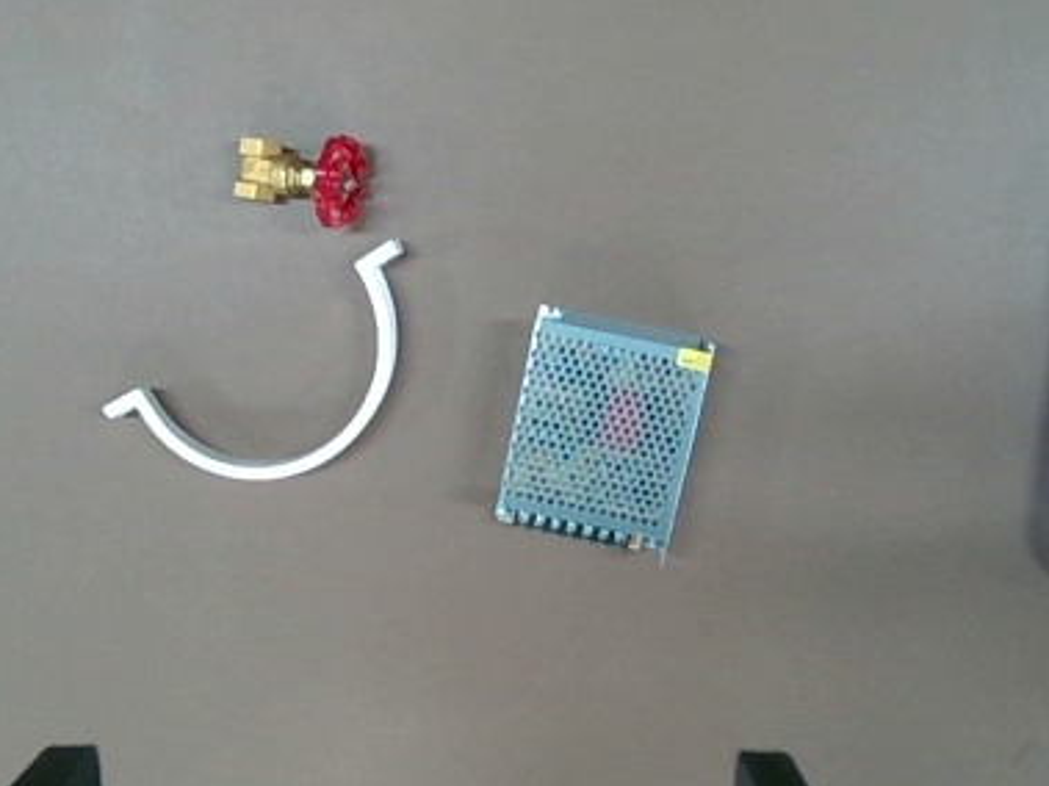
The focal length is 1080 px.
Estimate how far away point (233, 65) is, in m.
0.618
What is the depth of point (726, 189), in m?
0.616
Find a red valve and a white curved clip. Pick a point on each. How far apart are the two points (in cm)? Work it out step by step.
Red valve: pixel (344, 170), depth ≈ 58.8 cm
White curved clip: pixel (134, 405), depth ≈ 62.5 cm
Offset in the image plane ≈ 18.1 cm
Depth offset = 62.5 − 58.8 = 3.7 cm
Distance = √(offset in the image plane² + depth offset²) = √(18.1² + 3.7²) = 18.5 cm
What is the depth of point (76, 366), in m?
0.647
